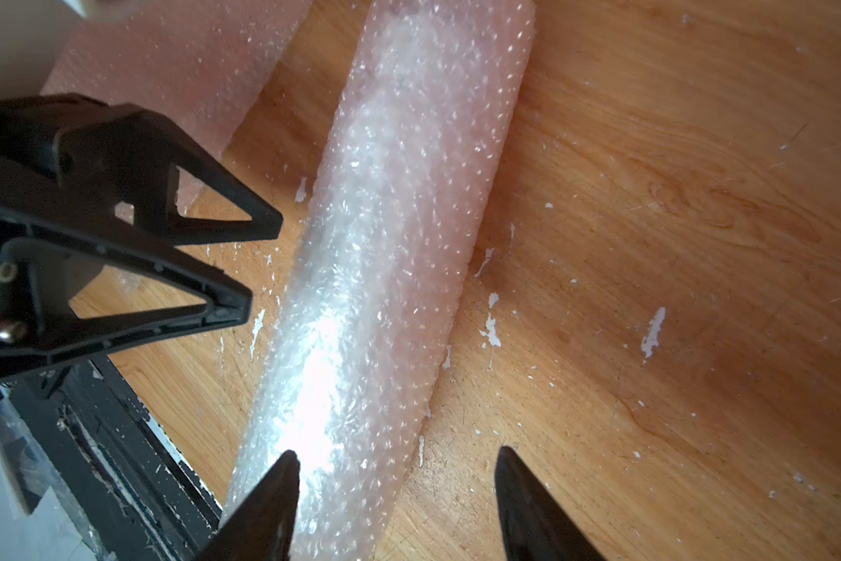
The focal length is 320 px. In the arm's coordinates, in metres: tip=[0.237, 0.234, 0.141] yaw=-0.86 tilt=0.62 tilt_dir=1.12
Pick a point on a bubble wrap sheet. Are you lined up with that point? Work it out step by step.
Bubble wrap sheet: pixel (416, 139)
Spot straight below the gripper: (452, 382)
Error right in the image ≈ -0.005 m
Error up in the image ≈ 0.117 m
Image right, in the arm's axes = (cos(yaw), sin(yaw)) = (cos(-0.86), sin(-0.86)) = (0.652, -0.758)
Image up, in the arm's axes = (-sin(yaw), cos(yaw)) = (0.758, 0.652)
Move = error right × image right + error up × image up = -0.005 × (0.652, -0.758) + 0.117 × (0.758, 0.652) = (0.085, 0.080) m
New position = tip + move = (0.237, 0.234) + (0.085, 0.080) = (0.322, 0.314) m
Distance to move = √(0.085² + 0.080²) = 0.117 m
Lined up (within 0.02 m)? 0.117 ≥ 0.02, so no
